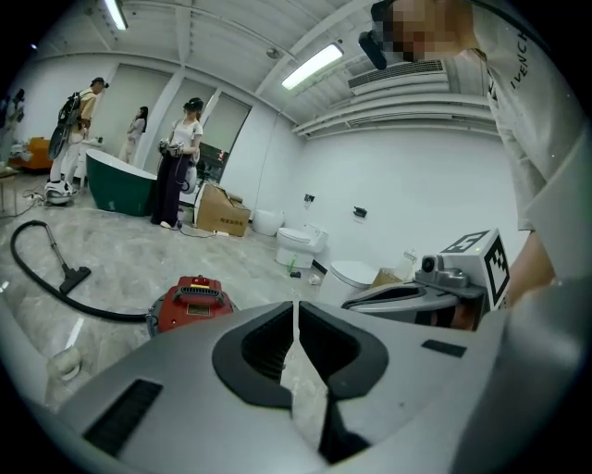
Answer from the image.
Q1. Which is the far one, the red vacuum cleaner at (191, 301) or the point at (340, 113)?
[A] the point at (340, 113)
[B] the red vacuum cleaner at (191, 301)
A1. [A] the point at (340, 113)

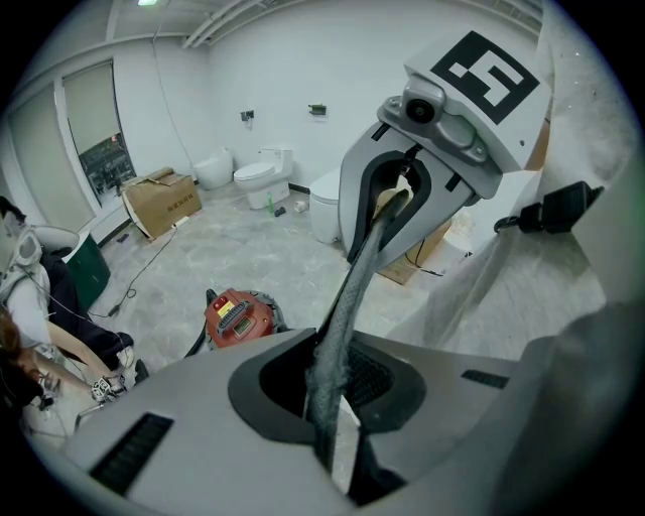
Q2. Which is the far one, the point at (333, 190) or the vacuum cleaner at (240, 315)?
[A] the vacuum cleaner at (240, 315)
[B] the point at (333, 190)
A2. [B] the point at (333, 190)

